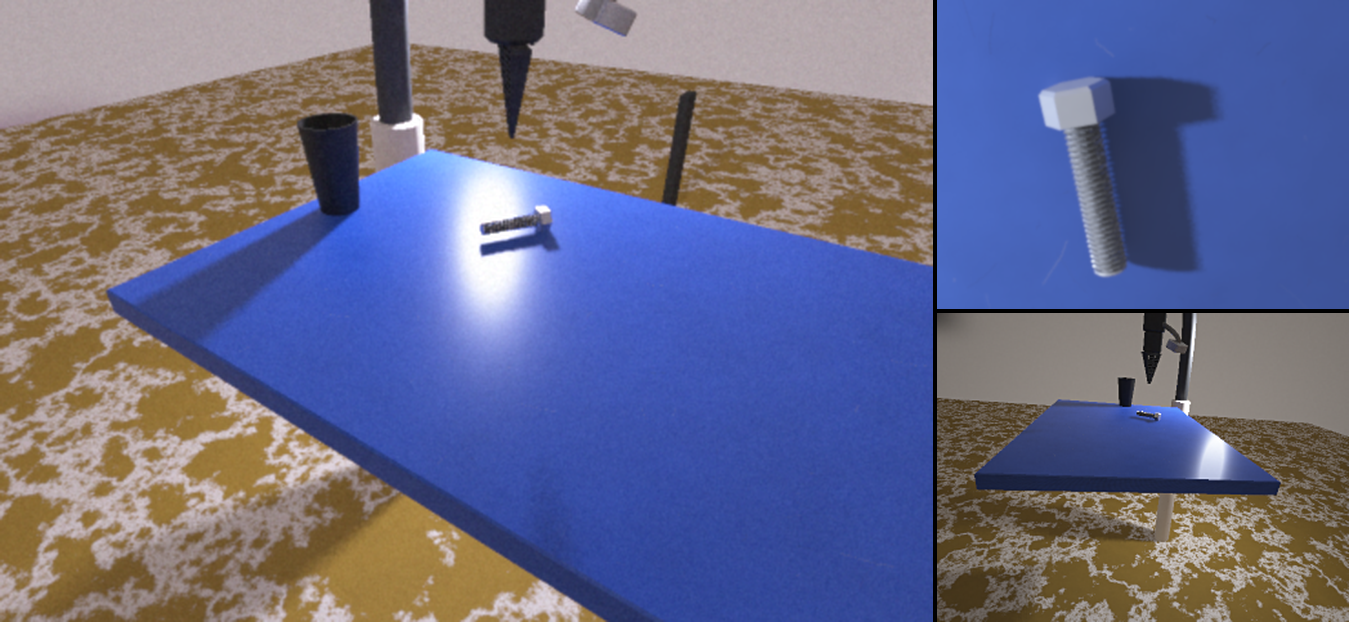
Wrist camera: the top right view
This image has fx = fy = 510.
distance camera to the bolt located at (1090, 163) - 0.21 m
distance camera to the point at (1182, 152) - 0.23 m
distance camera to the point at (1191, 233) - 0.24 m
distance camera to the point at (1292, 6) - 0.22 m
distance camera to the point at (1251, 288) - 0.25 m
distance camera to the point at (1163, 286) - 0.25 m
